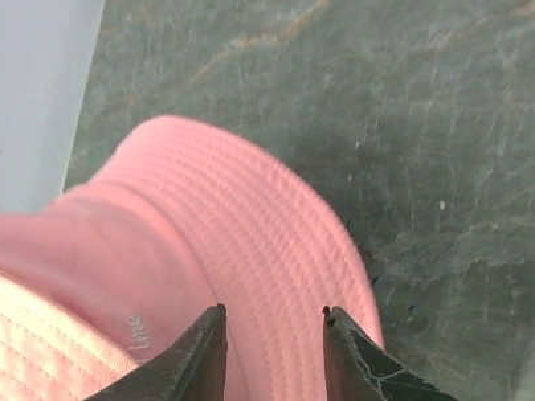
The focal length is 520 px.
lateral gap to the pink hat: 85 millimeters left
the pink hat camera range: 166 millimeters
